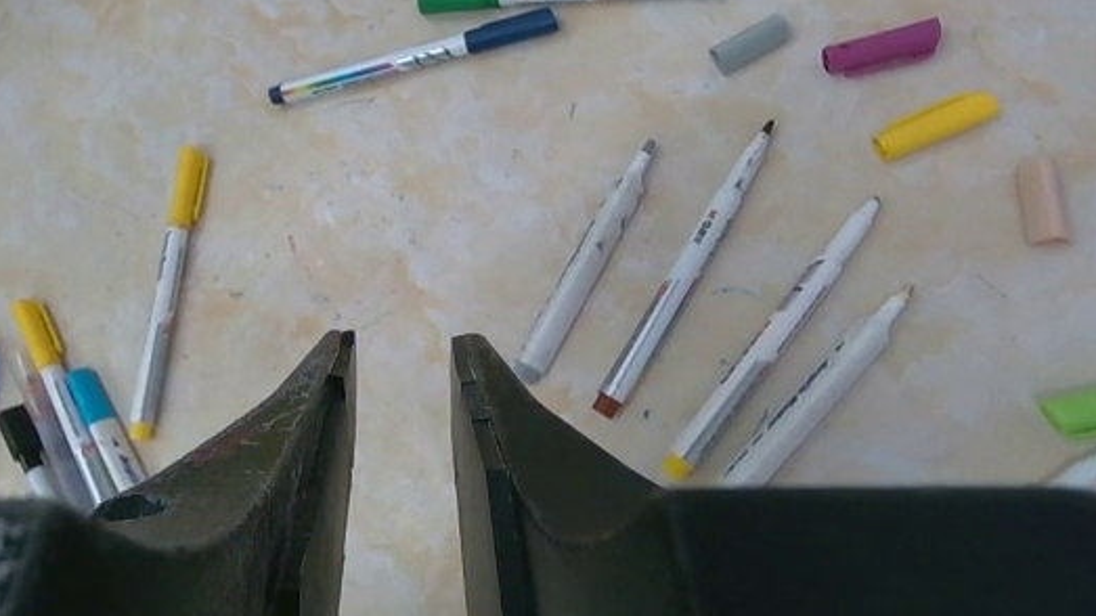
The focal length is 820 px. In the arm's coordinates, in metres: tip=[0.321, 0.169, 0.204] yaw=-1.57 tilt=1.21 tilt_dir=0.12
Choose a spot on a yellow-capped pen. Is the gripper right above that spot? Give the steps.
Yellow-capped pen: pixel (191, 168)
Spot straight below the gripper: (548, 437)
Gap right in the picture: about -0.168 m
Gap up in the picture: about 0.130 m
Picture right, in the arm's axes = (cos(yaw), sin(yaw)) = (cos(-1.57), sin(-1.57)) = (0.001, -1.000)
Picture up, in the arm's axes = (-sin(yaw), cos(yaw)) = (1.000, 0.001)
Move = gap right * picture right + gap up * picture up = -0.168 * (0.001, -1.000) + 0.130 * (1.000, 0.001) = (0.130, 0.168) m
New position = tip + move = (0.321, 0.169) + (0.130, 0.168) = (0.451, 0.337) m
Distance to move = sqrt(0.130^2 + 0.168^2) = 0.212 m
Lined up (within 0.02 m)? 0.212 >= 0.02, so no
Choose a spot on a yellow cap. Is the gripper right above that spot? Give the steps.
Yellow cap: pixel (952, 116)
Spot straight below the gripper: (548, 437)
Gap right in the picture: about 0.158 m
Gap up in the picture: about 0.112 m
Picture right, in the arm's axes = (cos(yaw), sin(yaw)) = (cos(-1.57), sin(-1.57)) = (0.001, -1.000)
Picture up, in the arm's axes = (-sin(yaw), cos(yaw)) = (1.000, 0.001)
Move = gap right * picture right + gap up * picture up = 0.158 * (0.001, -1.000) + 0.112 * (1.000, 0.001) = (0.112, -0.158) m
New position = tip + move = (0.321, 0.169) + (0.112, -0.158) = (0.433, 0.011) m
Distance to move = sqrt(0.112^2 + (-0.158)^2) = 0.194 m
Lined up (within 0.02 m)? 0.194 >= 0.02, so no
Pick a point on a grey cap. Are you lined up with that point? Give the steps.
Grey cap: pixel (765, 36)
Spot straight below the gripper: (548, 437)
Gap right in the picture: about 0.098 m
Gap up in the picture: about 0.156 m
Picture right, in the arm's axes = (cos(yaw), sin(yaw)) = (cos(-1.57), sin(-1.57)) = (0.001, -1.000)
Picture up, in the arm's axes = (-sin(yaw), cos(yaw)) = (1.000, 0.001)
Move = gap right * picture right + gap up * picture up = 0.098 * (0.001, -1.000) + 0.156 * (1.000, 0.001) = (0.156, -0.098) m
New position = tip + move = (0.321, 0.169) + (0.156, -0.098) = (0.477, 0.071) m
Distance to move = sqrt(0.156^2 + (-0.098)^2) = 0.184 m
Lined up (within 0.02 m)? 0.184 >= 0.02, so no
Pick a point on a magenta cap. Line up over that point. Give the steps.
Magenta cap: pixel (895, 47)
Spot straight below the gripper: (548, 437)
Gap right in the picture: about 0.143 m
Gap up in the picture: about 0.143 m
Picture right, in the arm's axes = (cos(yaw), sin(yaw)) = (cos(-1.57), sin(-1.57)) = (0.001, -1.000)
Picture up, in the arm's axes = (-sin(yaw), cos(yaw)) = (1.000, 0.001)
Move = gap right * picture right + gap up * picture up = 0.143 * (0.001, -1.000) + 0.143 * (1.000, 0.001) = (0.143, -0.143) m
New position = tip + move = (0.321, 0.169) + (0.143, -0.143) = (0.464, 0.026) m
Distance to move = sqrt(0.143^2 + (-0.143)^2) = 0.202 m
Already lined up (within 0.02 m)? 0.202 >= 0.02, so no
